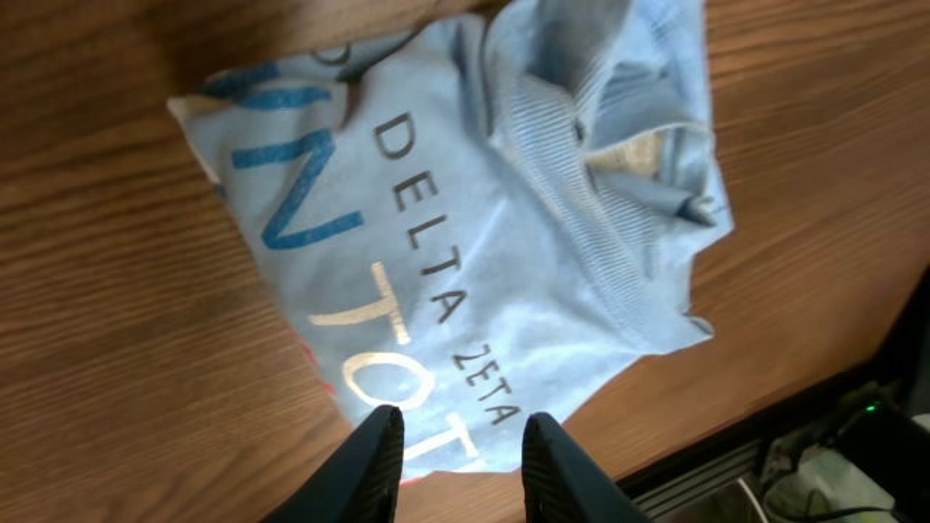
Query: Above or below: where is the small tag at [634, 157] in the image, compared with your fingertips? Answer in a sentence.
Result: In the image, the small tag at [634, 157] is above the fingertips.
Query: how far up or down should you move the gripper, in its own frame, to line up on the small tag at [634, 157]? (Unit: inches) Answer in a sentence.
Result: In the end effector's frame, the vertical correction needed to align with the small tag at [634, 157] is 1 inch up.
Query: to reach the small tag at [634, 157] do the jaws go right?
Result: yes
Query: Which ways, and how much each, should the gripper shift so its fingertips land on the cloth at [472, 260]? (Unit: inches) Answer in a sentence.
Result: I can touch the cloth at [472, 260] with my fingertips by moving 0 inches to the right, 0 inches up and 3 inches forward.
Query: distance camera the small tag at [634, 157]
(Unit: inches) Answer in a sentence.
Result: Along the camera's viewing axis, the small tag at [634, 157] is 7 inches out.
